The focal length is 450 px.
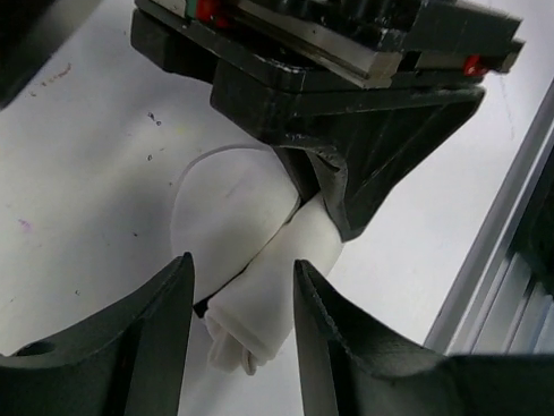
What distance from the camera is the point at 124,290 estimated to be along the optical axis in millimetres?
163

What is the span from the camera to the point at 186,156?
0.599 feet

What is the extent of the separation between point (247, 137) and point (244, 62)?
0.11 meters

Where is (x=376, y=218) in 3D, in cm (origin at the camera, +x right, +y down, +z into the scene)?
(5.2, 0.5, 23.5)

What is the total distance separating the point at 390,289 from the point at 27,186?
0.576ft

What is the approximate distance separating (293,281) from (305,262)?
31 millimetres

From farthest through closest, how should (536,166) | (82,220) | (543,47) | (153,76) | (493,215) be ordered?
1. (543,47)
2. (536,166)
3. (493,215)
4. (153,76)
5. (82,220)

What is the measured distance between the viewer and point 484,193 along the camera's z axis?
0.29 m

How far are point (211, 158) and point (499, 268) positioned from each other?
7.96 inches

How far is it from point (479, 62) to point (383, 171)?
4.9 centimetres

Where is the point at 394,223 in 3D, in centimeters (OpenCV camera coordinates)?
(6.3, 0.9, 24.1)

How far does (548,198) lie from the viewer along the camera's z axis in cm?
30.5

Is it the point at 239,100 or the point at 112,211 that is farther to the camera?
the point at 112,211

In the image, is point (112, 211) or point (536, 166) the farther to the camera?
point (536, 166)

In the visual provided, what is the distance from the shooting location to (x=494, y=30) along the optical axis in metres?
0.12

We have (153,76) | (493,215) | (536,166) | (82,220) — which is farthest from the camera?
(536,166)

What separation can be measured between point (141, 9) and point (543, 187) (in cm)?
29.6

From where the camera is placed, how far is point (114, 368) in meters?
0.07

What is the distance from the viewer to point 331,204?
16.7cm

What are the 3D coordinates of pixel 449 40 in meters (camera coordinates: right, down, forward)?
(0.039, -0.038, 0.102)

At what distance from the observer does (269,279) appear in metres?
0.17

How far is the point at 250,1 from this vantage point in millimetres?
93

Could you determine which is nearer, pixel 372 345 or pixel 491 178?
pixel 372 345
